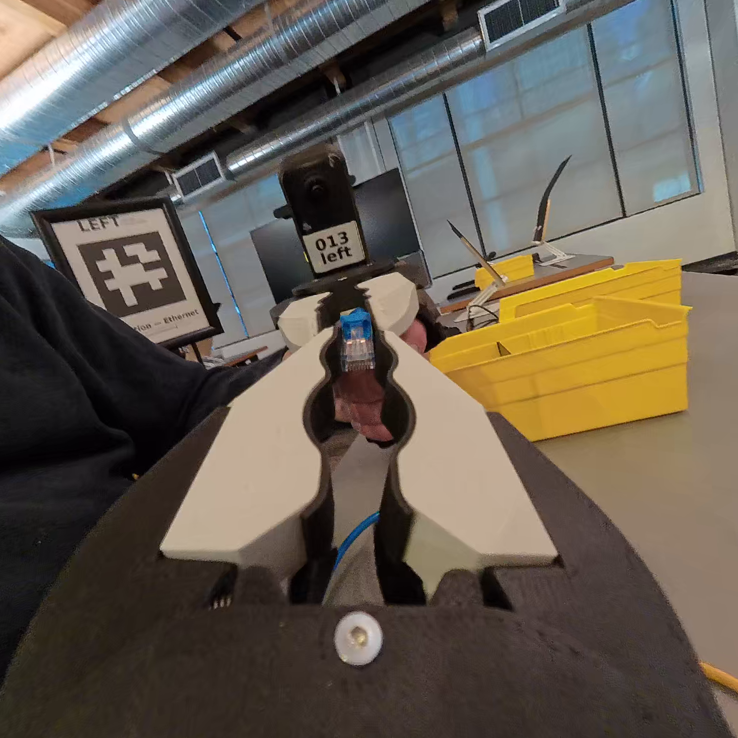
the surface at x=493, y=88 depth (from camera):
4.52 m
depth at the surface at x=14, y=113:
2.75 m
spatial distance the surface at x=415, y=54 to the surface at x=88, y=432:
5.22 m
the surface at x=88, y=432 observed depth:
0.34 m
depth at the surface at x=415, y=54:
4.22 m
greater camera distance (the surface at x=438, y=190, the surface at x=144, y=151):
the surface at x=438, y=190
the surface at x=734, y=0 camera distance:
3.60 m
